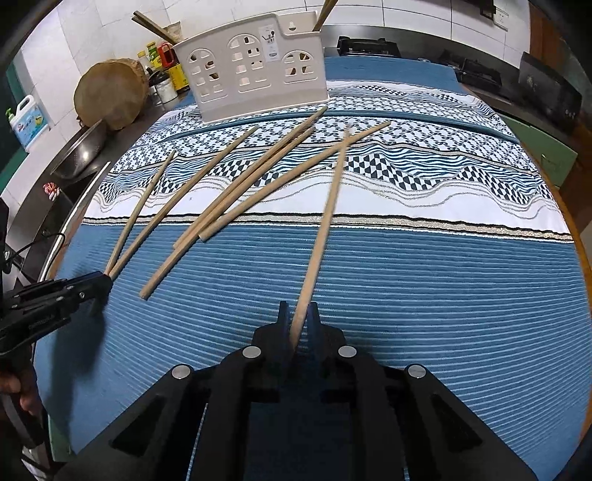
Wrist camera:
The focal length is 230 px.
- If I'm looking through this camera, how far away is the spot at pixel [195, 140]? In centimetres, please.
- 27.3 centimetres
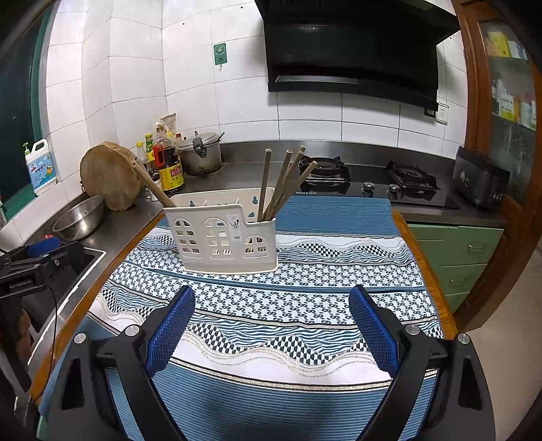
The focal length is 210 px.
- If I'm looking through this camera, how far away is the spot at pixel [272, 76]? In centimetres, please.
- 79.7 centimetres
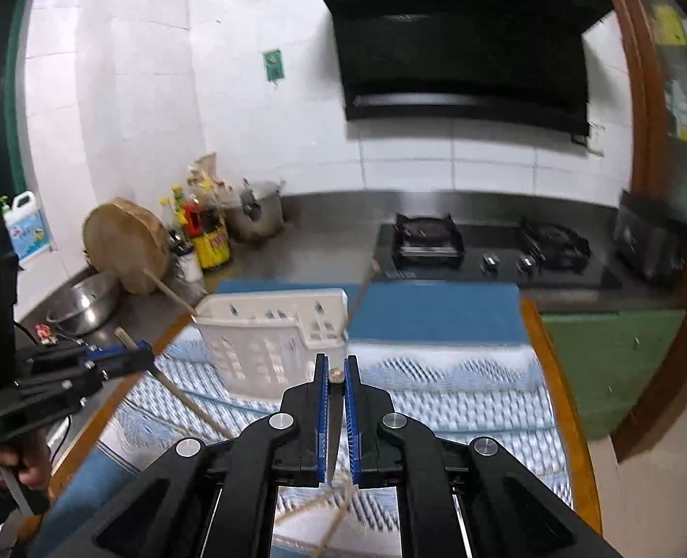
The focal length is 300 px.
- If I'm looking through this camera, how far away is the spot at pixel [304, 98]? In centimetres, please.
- 93.7 centimetres
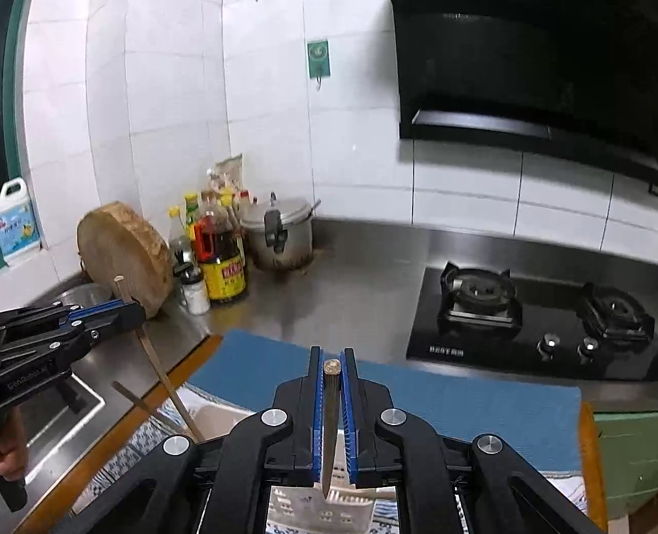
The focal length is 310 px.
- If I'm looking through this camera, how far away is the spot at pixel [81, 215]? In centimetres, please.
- 76.9 centimetres
